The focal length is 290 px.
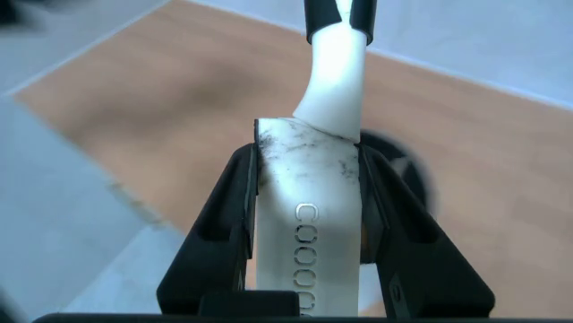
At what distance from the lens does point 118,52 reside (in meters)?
0.929

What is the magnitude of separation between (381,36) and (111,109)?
2.287ft

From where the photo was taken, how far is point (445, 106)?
2.034 ft

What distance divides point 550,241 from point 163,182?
2.144ft

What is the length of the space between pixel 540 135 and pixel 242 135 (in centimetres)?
58.2

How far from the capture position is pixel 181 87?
0.770 m

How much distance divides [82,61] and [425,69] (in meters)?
0.986

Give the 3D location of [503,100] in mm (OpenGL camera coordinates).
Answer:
(459, 125, -604)

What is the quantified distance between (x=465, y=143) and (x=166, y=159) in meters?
0.599

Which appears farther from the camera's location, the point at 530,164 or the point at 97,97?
the point at 97,97

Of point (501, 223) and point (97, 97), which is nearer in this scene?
point (501, 223)

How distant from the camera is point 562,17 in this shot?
47.2 centimetres

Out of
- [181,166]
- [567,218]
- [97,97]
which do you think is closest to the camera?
[567,218]

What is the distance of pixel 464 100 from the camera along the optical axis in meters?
0.627

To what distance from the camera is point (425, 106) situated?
2.054 ft

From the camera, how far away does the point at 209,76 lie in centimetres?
78.7

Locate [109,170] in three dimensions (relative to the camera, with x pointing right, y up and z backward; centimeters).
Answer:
(-36.3, -2.0, -60.6)

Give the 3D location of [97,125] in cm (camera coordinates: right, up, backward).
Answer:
(-46.1, 8.7, -71.7)

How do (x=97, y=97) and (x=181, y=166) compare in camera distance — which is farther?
(x=97, y=97)

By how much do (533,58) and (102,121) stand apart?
93.5cm

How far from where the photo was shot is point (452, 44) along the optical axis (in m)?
0.601

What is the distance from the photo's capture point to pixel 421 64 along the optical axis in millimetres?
676

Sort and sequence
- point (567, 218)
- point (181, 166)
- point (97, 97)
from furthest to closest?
point (97, 97)
point (181, 166)
point (567, 218)
